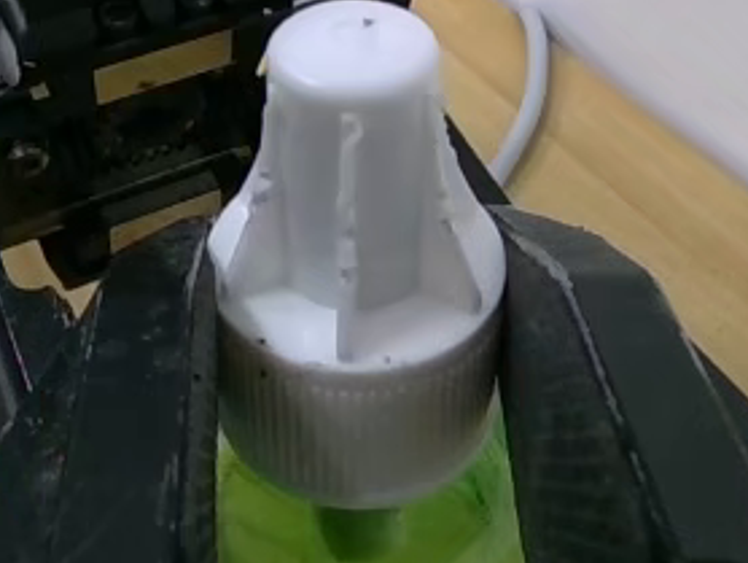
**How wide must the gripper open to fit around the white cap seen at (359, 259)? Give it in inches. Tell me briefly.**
1.0 in or so.

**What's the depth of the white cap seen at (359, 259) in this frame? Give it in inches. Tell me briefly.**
I'd estimate 3.3 in.

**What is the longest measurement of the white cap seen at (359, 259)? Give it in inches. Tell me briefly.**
1.8 in.

